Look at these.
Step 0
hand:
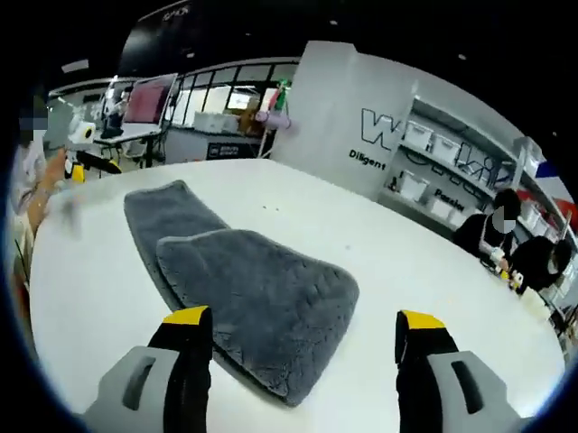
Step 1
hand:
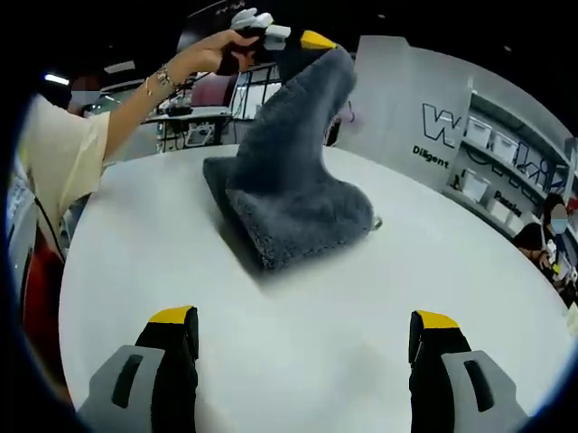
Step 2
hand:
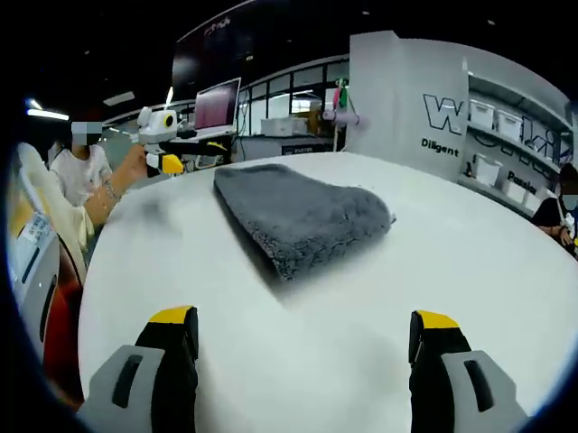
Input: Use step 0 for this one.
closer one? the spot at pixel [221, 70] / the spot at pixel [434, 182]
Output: the spot at pixel [434, 182]
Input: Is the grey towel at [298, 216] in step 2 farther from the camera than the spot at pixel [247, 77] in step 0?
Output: no
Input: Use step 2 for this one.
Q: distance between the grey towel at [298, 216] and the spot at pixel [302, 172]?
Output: about 1.2 feet
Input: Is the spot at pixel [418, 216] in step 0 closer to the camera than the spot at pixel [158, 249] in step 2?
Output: no
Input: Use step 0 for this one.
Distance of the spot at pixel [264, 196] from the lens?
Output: about 1.8 feet
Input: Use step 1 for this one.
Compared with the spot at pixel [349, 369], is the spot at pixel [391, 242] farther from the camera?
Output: yes
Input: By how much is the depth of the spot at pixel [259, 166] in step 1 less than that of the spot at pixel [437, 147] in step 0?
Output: 4.0 feet
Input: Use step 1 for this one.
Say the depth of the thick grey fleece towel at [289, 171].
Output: about 0.8 feet
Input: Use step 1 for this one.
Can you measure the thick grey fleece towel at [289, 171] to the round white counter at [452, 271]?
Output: about 1.0 feet
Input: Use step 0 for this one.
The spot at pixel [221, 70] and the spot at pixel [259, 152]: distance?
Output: about 11.1 feet
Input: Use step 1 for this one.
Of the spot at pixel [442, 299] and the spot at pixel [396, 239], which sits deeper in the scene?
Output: the spot at pixel [396, 239]
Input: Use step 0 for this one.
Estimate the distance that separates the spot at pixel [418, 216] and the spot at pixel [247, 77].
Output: about 14.1 feet
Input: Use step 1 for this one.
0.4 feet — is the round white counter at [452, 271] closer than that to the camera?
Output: no
